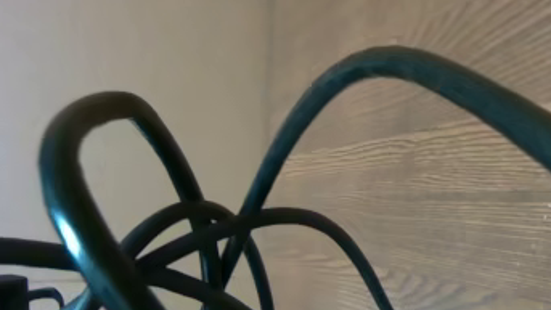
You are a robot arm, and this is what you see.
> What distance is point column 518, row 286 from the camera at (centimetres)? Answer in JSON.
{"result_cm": 41.6}
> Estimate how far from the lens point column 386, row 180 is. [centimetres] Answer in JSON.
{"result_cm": 63.1}
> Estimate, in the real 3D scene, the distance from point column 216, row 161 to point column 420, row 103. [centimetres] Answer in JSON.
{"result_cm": 55.1}
